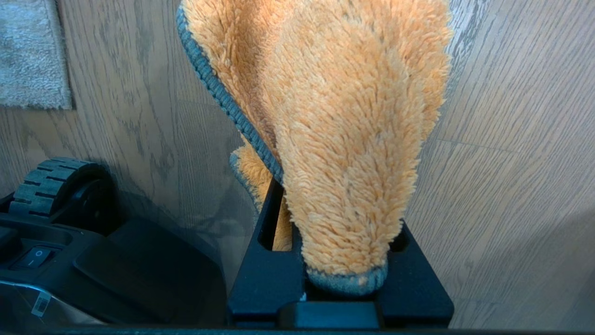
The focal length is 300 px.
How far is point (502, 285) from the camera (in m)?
0.504
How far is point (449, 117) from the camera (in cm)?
38.4
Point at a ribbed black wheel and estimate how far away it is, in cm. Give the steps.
Position in the image: (61, 175)
Edge pixels: (39, 163), (65, 202)
Size in pixels = sqrt((65 - 39)**2 + (202 - 163)**2) = 47 px
Actual size ~ 6.4 cm
Depth = focal length * actual size / size in pixels = 300 * 6.4 / 47 = 40.9 cm
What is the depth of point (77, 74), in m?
0.408
